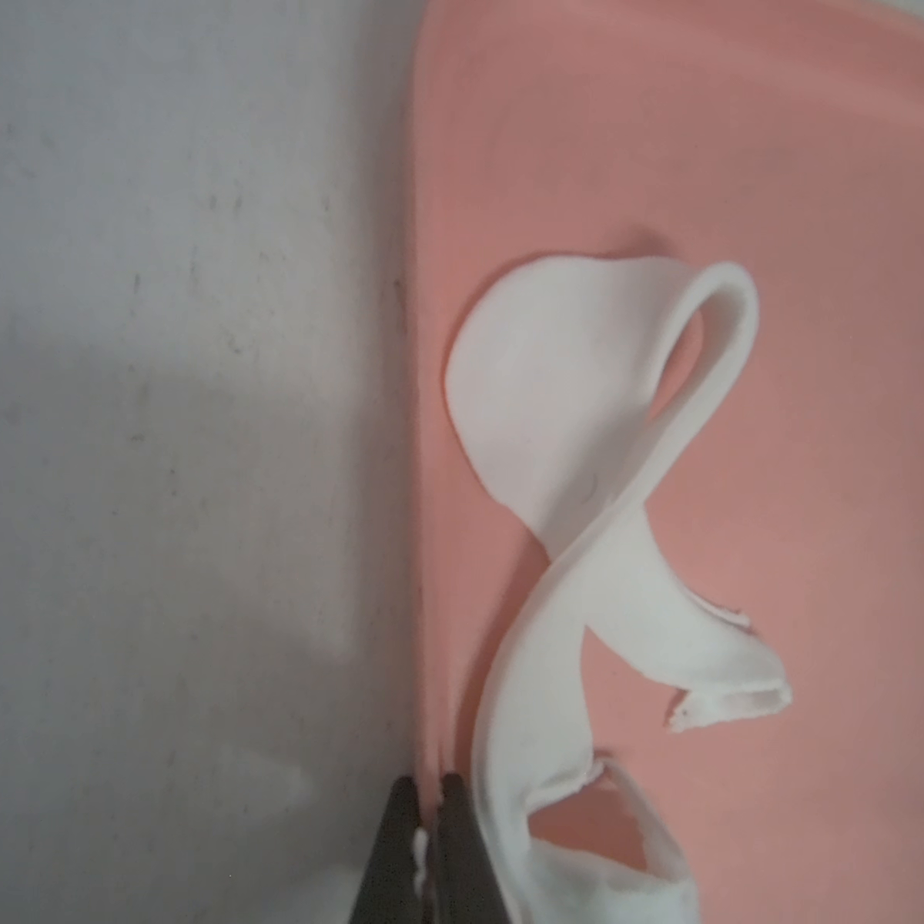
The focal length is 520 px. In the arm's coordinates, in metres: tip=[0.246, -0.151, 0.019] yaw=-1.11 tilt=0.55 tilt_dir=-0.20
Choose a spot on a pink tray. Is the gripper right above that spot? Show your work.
Pink tray: pixel (662, 159)
Spot straight below the gripper: (387, 770)
Error right in the picture ~ 0.056 m
Error up in the picture ~ 0.111 m
Picture right, in the arm's axes = (cos(yaw), sin(yaw)) = (cos(-1.11), sin(-1.11)) = (0.445, -0.896)
Picture up, in the arm's axes = (-sin(yaw), cos(yaw)) = (0.896, 0.445)
Move = error right * picture right + error up * picture up = 0.056 * (0.445, -0.896) + 0.111 * (0.896, 0.445) = (0.124, -0.001) m
Target = tip + move = (0.246, -0.151) + (0.124, -0.001) = (0.370, -0.152) m
Length of the move = sqrt(0.124**2 + (-0.001)**2) = 0.124 m
Lined up (within 0.02 m)? 0.124 >= 0.02, so no
